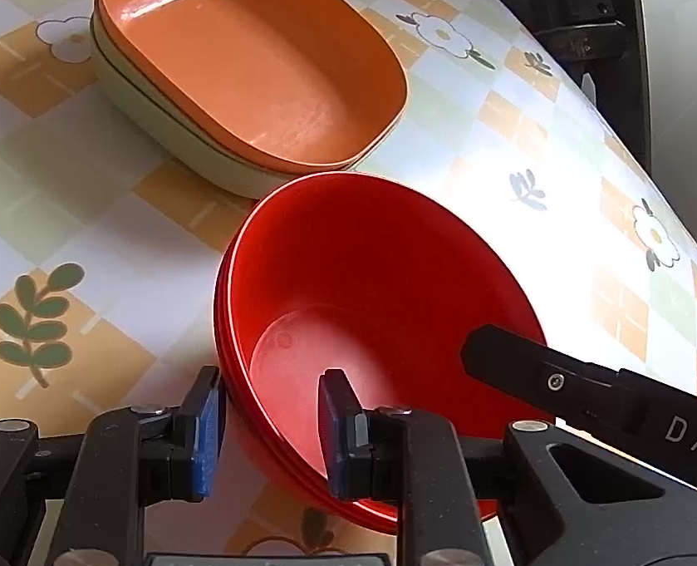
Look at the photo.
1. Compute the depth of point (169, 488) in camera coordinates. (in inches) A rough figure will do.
about 4 inches
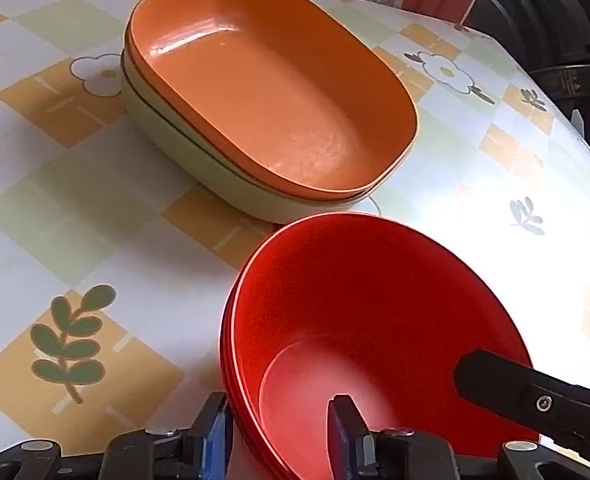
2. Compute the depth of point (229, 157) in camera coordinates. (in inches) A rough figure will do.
about 9 inches
